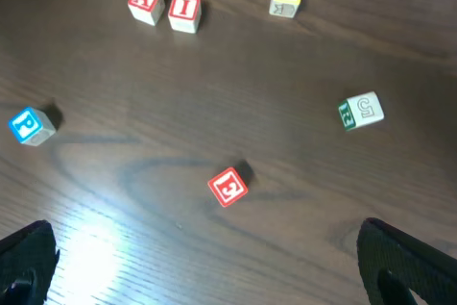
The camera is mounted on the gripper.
If a line-scan sensor read this frame column by column starting from the right edge, which would it capture first, the white cube at pixel (183, 12) or the green-lettered cube at pixel (361, 112)? The green-lettered cube.
If the camera rolled a full turn around its lens axis, which side of the image would the green-lettered cube at pixel (361, 112) be on, left or right? Right.
If the screen darkens row by row starting at the top, which of the white cube at pixel (183, 12) or the green-lettered cube at pixel (361, 112) goes dark first? The white cube.
